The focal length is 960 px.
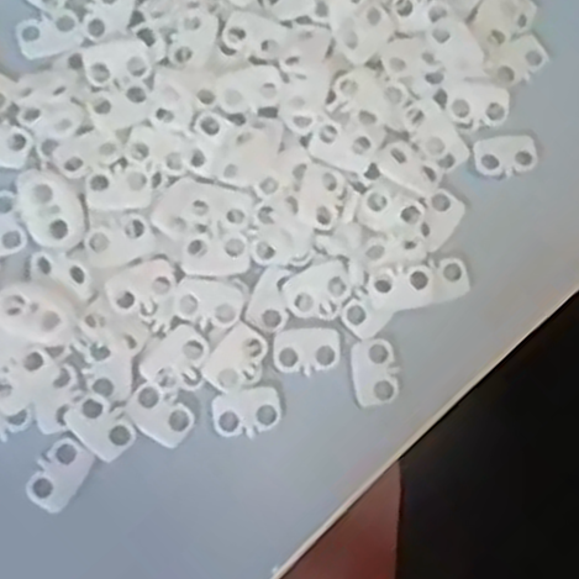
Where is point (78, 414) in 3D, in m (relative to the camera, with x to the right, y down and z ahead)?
(-0.055, 0.033, 0.260)

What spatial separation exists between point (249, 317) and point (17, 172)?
0.250 feet

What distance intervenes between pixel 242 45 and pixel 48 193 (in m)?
0.07

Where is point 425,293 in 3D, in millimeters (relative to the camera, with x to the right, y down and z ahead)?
(38, 1, 265)

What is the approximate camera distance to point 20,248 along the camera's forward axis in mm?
270

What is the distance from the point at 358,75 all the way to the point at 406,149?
2.5 cm

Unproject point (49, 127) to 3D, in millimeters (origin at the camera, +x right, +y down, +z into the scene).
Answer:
(-66, -45, 274)

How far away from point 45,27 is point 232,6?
5.4 cm

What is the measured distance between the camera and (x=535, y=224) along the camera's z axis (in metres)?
0.27

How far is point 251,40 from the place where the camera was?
0.28 metres

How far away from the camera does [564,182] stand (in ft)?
0.89

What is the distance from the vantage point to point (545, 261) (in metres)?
0.27

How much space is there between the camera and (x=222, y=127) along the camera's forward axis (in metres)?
0.27

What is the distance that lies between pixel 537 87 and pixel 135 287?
12.9cm

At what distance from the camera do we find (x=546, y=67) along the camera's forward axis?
27.7 cm

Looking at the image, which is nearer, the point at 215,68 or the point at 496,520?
the point at 215,68

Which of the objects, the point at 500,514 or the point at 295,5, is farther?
the point at 500,514

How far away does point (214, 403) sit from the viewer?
26.1 centimetres

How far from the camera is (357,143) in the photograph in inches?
10.57

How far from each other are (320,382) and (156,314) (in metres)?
0.05
